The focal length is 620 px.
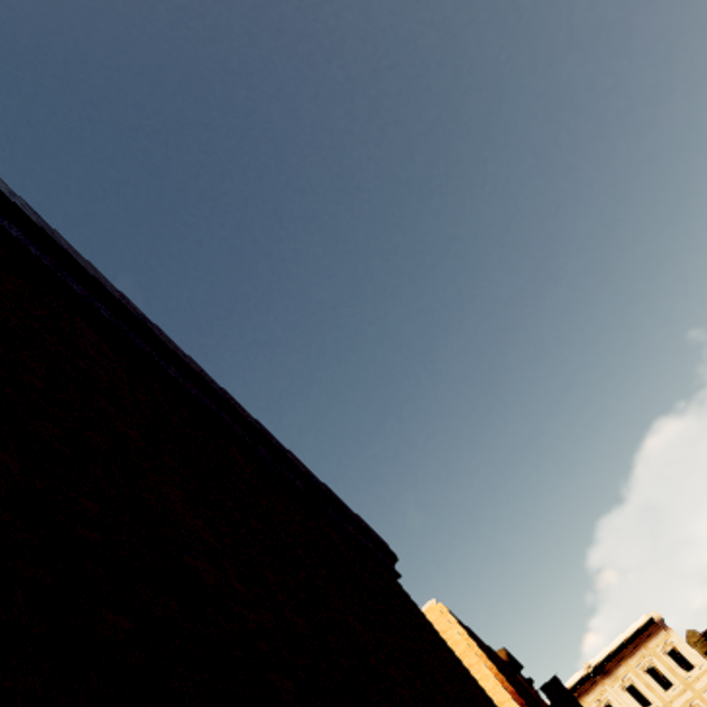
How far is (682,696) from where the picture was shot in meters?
35.3

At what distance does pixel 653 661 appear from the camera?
36934mm

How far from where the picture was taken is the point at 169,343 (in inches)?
266

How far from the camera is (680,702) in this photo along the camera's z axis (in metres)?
35.1

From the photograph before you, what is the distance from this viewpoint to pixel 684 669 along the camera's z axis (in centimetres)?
3617
